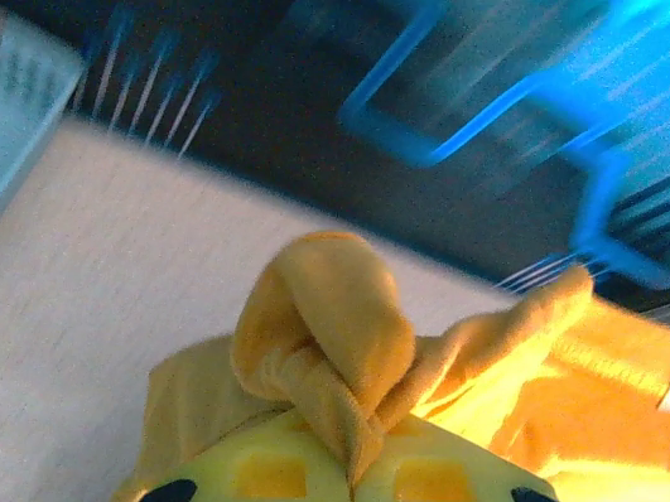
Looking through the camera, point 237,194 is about 56 cm away.
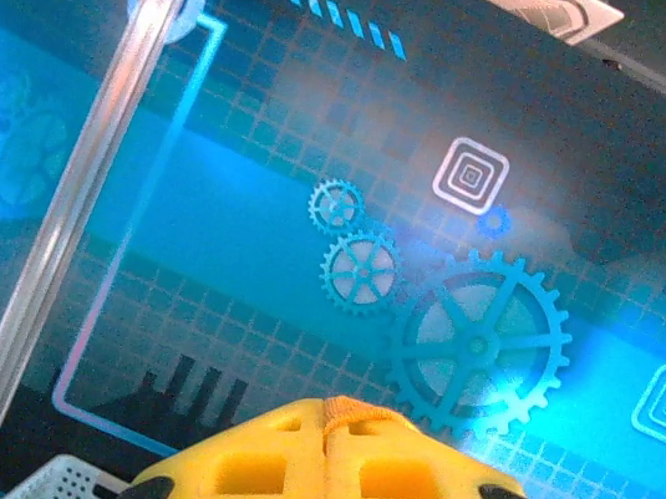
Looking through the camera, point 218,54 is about 65 cm away.
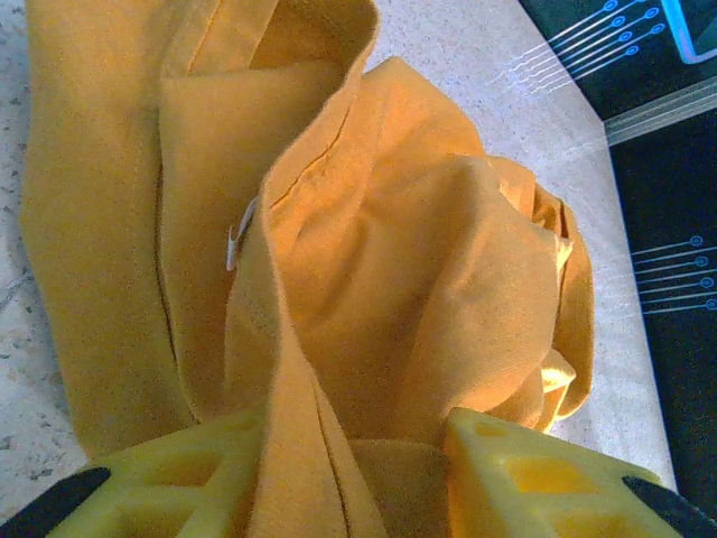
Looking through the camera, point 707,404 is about 66 cm away.
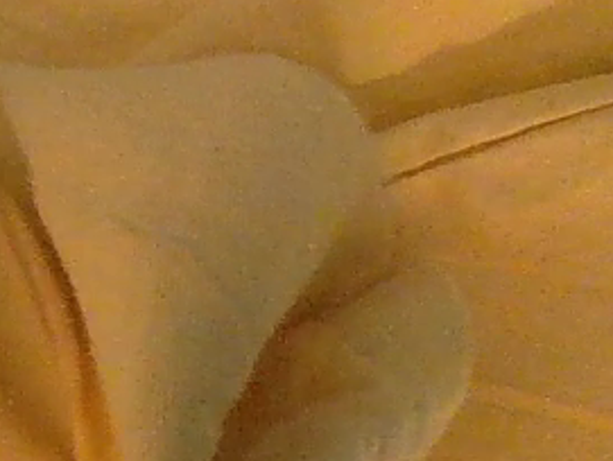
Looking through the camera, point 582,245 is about 16 cm away.
